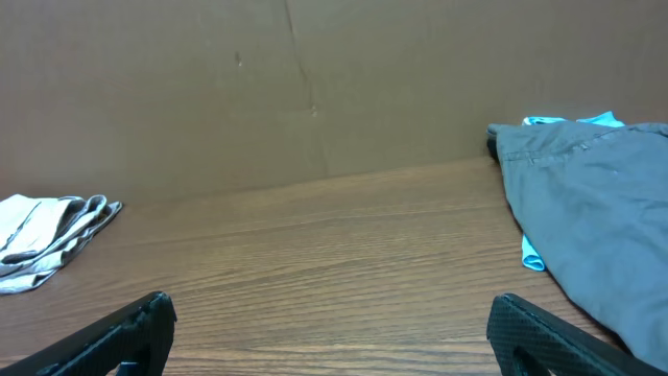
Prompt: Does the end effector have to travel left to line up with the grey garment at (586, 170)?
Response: No.

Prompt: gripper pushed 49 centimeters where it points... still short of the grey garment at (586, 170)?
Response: No.

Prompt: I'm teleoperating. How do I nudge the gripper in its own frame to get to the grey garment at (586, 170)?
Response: 30.2 centimeters right, 7.7 centimeters down and 30.2 centimeters forward.

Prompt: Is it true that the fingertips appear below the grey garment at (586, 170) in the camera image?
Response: Yes.

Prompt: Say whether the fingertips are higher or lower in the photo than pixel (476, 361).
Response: Higher.

